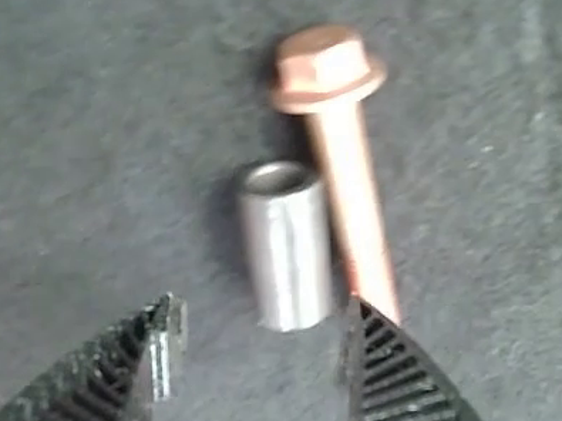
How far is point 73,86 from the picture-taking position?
0.145 m

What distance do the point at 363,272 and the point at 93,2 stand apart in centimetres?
9.0

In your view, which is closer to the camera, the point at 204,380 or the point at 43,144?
the point at 43,144

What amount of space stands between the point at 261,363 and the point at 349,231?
0.161 ft

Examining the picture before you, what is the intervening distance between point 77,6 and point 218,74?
0.034m

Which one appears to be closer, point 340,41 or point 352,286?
point 340,41

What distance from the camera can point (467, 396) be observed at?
0.627 feet

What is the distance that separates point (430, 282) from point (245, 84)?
0.072m

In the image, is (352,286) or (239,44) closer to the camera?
(239,44)

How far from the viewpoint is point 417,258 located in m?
0.171

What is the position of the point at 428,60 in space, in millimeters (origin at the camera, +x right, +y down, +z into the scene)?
(32, -33, 147)

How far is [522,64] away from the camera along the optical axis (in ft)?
0.481

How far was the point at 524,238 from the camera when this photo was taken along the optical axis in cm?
16.8

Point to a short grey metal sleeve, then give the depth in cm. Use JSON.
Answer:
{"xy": [286, 249], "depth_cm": 15.5}

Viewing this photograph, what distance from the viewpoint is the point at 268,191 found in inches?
5.94

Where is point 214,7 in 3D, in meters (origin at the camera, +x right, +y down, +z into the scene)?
(-0.014, -0.044, 0.139)

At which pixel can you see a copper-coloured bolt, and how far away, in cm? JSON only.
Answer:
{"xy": [335, 121], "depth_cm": 14.4}

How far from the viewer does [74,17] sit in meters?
0.138

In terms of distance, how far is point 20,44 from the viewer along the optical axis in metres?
0.140
